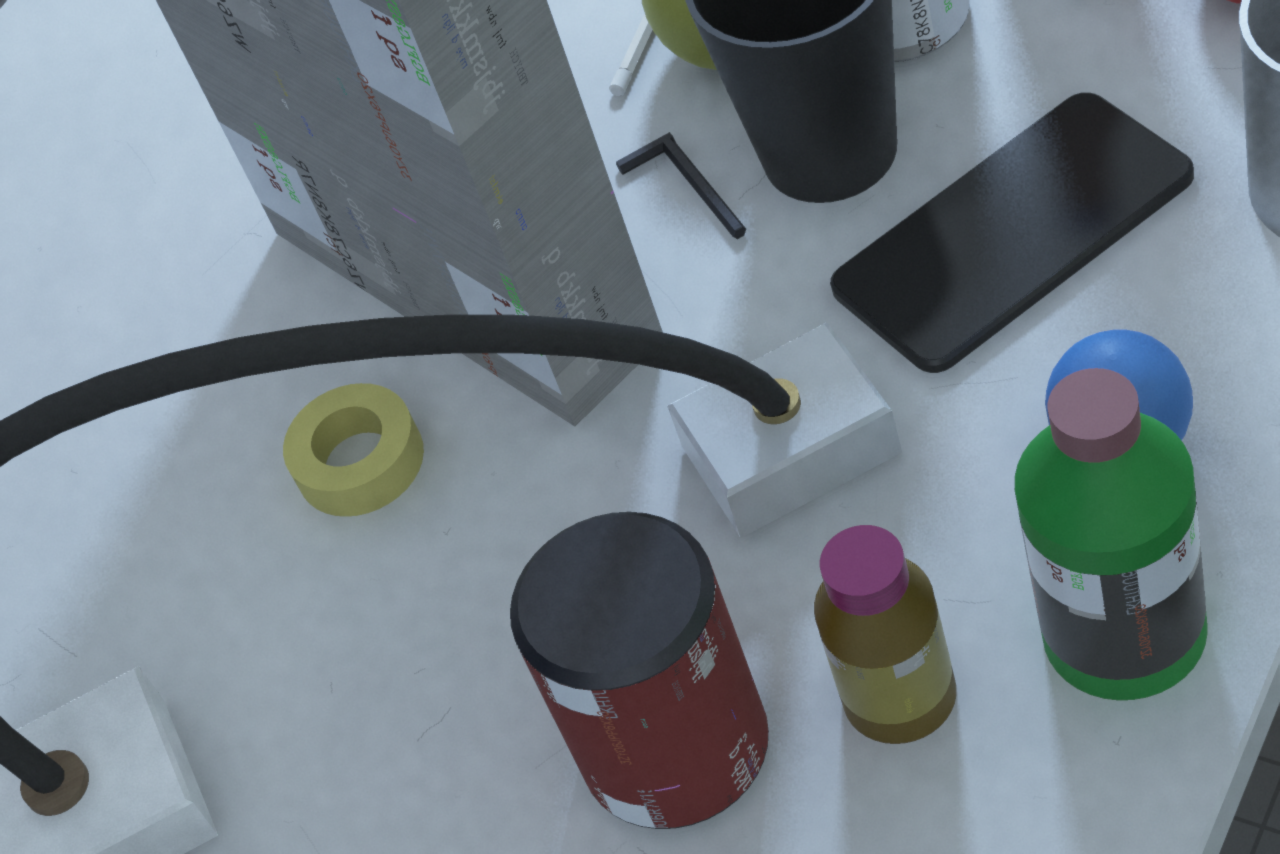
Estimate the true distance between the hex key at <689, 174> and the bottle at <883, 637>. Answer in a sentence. I'd say 13 inches.
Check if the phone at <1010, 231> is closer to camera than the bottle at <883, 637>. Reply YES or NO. NO
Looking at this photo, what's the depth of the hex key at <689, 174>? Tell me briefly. 44 inches or so.
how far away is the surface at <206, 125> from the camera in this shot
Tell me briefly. Somewhere near 48 inches.
